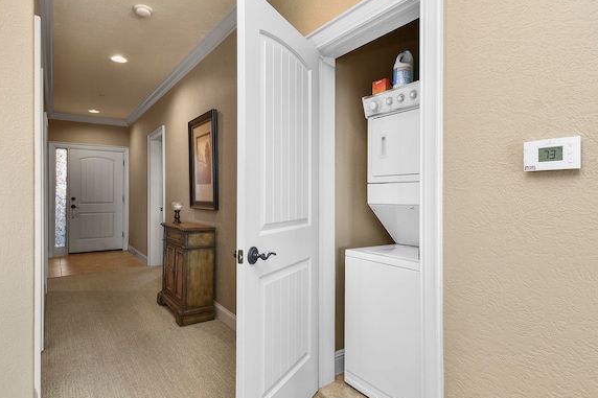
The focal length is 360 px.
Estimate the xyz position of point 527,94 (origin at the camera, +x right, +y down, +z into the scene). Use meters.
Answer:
(0.75, -0.34, 1.14)

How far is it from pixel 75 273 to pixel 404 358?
520 centimetres

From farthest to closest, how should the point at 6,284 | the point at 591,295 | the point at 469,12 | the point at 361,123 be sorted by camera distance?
the point at 361,123, the point at 6,284, the point at 469,12, the point at 591,295

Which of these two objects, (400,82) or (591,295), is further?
(400,82)

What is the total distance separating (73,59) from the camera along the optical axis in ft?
13.0

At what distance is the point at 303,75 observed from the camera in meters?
1.91

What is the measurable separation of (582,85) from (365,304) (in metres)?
1.42

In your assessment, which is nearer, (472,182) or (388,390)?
(472,182)

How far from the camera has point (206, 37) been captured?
3358mm

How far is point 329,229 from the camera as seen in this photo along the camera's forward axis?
84.4 inches

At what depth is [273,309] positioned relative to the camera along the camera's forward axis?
164cm

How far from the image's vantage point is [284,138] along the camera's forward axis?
173cm

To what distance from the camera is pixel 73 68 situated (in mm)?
4247

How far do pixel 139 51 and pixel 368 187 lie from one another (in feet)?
9.87

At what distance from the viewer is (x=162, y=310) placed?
360 cm

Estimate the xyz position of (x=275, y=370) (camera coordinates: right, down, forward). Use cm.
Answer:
(-11, 78, 164)

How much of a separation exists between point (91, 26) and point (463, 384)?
12.4 ft

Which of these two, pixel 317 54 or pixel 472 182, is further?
pixel 317 54

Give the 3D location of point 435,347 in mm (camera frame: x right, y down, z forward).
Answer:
(546, 592, 1419)

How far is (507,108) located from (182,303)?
2.96m

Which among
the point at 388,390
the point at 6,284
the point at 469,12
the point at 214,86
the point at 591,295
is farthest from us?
the point at 214,86

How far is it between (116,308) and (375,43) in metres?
3.45

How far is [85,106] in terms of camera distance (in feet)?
19.8
